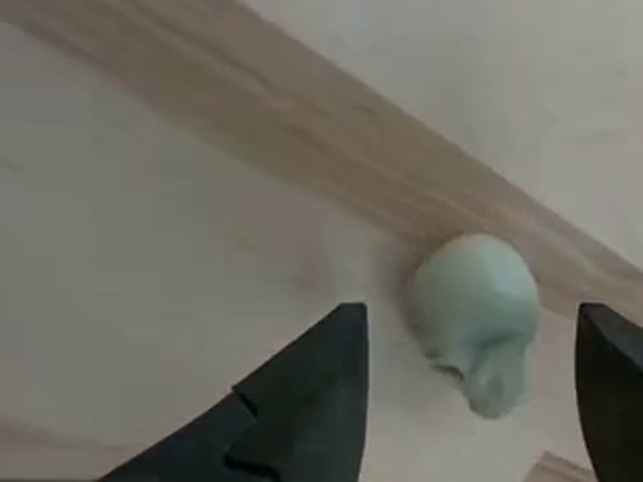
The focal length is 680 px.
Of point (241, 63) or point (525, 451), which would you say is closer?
point (241, 63)

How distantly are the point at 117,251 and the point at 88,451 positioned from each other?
3.6 centimetres

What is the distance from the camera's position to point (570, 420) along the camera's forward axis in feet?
0.464

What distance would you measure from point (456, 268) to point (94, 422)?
6.4cm

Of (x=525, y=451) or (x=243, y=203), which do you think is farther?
(x=525, y=451)

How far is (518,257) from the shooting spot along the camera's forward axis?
0.367 ft

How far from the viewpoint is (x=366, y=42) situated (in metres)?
0.103

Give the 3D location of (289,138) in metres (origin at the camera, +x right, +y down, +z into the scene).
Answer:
(-0.005, -0.016, 0.106)

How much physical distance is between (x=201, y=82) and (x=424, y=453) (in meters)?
0.083

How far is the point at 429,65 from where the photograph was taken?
0.106 metres

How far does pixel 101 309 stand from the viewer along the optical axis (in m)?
0.109

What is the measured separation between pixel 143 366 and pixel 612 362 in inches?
2.86

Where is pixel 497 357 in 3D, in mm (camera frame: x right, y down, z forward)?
(30, 20, 112)

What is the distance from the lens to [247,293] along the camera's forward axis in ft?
0.373

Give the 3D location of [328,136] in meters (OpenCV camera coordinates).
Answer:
(0.001, -0.016, 0.107)

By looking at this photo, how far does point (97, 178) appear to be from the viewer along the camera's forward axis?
102 millimetres

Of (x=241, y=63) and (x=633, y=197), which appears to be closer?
(x=241, y=63)

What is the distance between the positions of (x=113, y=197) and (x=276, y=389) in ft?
0.142

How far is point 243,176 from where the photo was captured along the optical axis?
0.107 meters

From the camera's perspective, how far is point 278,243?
11.2 centimetres
